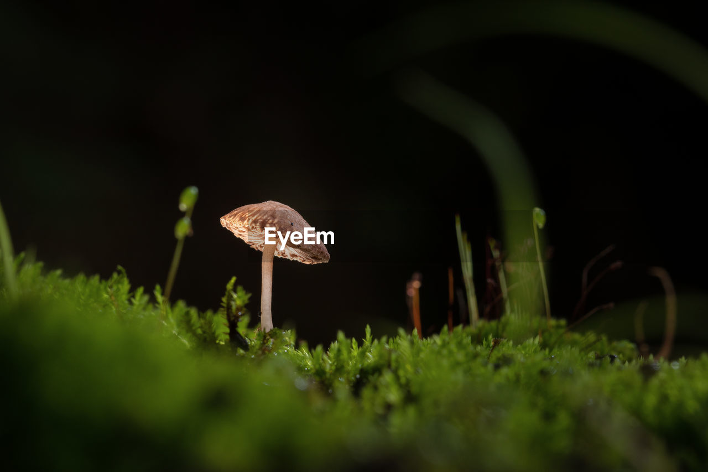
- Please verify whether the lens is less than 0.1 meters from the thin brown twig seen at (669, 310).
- no
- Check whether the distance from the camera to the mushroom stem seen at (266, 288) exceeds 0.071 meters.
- yes
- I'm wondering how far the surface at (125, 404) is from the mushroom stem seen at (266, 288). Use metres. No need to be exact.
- around 0.06 meters
